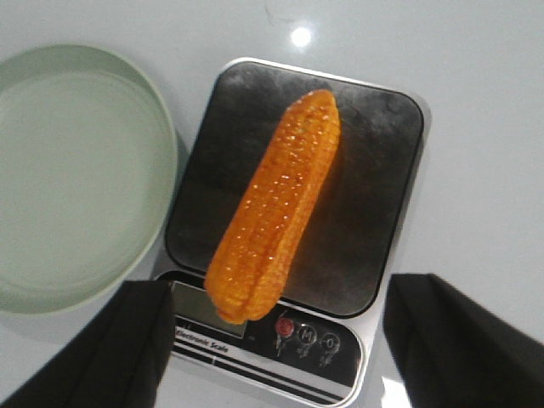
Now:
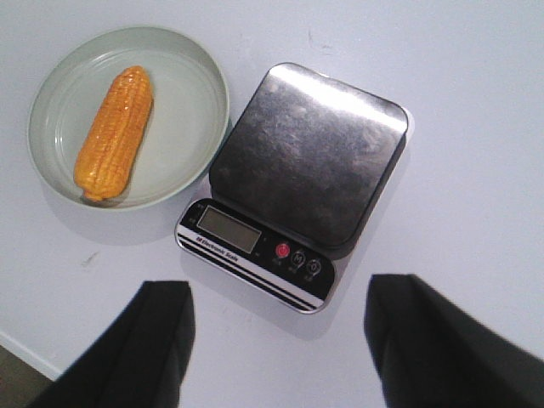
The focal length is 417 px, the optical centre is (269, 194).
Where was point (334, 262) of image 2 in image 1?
[356, 332]
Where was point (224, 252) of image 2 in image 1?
[208, 343]
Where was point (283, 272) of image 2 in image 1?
[290, 357]
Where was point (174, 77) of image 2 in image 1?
[99, 103]
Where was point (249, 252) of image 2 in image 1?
[240, 336]
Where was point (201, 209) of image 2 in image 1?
[167, 287]
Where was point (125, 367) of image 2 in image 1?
on the gripper
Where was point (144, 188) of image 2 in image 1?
[92, 264]
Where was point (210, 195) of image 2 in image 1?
[174, 267]
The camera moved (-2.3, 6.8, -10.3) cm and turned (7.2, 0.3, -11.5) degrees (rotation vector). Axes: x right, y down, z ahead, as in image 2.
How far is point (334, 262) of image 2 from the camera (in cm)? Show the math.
In image 1: (356, 332)
Lens distortion: small
Corrected for the turn = (356, 332) rotated by (-7.2, -0.3, 11.5) degrees = (322, 408)
Shift in y = 408 - 262 = 146 px
Pixels from centre = 408 - 194 = 214 px
Depth = (focal length × move down - pixels from centre × move ahead) / shift = (417 × 6.8 - 214 × (-10.3)) / 146 = (2835.6 - (-2204.2)) / 146 = 5039.8 / 146 = 34.5 cm
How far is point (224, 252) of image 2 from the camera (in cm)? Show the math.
In image 1: (208, 343)
Lens distortion: small
Corrected for the turn = (208, 343) rotated by (-7.2, -0.3, 11.5) degrees = (167, 388)
Shift in y = 388 - 252 = 136 px
Pixels from centre = 388 - 194 = 194 px
Depth = (focal length × move down - pixels from centre × move ahead) / shift = (417 × 6.8 - 194 × (-10.3)) / 136 = (2835.6 - (-1998.2)) / 136 = 4833.8 / 136 = 35.5 cm
